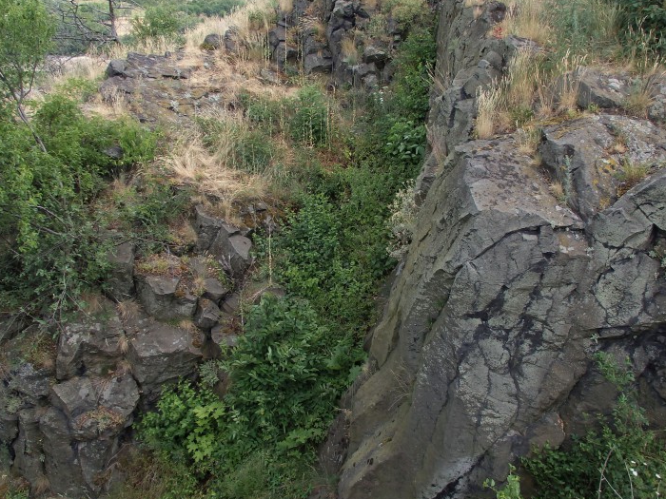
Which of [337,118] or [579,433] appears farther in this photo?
[337,118]

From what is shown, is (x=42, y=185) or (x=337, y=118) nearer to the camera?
(x=42, y=185)

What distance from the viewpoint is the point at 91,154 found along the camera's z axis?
21.7 ft

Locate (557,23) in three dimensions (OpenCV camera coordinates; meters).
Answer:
(2.63, -2.66, 5.38)

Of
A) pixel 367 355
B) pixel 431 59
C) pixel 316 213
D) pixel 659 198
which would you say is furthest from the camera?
pixel 431 59

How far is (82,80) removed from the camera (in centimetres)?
772

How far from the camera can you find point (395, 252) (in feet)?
19.5

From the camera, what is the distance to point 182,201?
22.1 feet

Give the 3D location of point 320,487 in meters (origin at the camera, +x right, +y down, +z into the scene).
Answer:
(-0.12, 2.41, 4.84)

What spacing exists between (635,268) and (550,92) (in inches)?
76.6

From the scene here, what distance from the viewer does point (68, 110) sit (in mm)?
6406

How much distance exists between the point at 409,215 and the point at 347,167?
89.8 inches

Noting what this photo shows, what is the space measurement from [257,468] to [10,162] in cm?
433

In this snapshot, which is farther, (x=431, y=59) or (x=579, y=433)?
(x=431, y=59)

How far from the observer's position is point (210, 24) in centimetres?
1241

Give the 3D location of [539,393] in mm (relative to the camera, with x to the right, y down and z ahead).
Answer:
(1544, 1075, 3484)

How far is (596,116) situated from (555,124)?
13.5 inches

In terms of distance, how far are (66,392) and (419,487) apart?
4348mm

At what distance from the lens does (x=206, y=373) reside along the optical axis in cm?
596

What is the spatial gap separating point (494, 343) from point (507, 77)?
307cm

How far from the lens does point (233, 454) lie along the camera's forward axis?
5.46m

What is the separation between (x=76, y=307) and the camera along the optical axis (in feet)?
19.4

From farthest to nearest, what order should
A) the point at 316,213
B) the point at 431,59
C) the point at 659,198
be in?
1. the point at 431,59
2. the point at 316,213
3. the point at 659,198
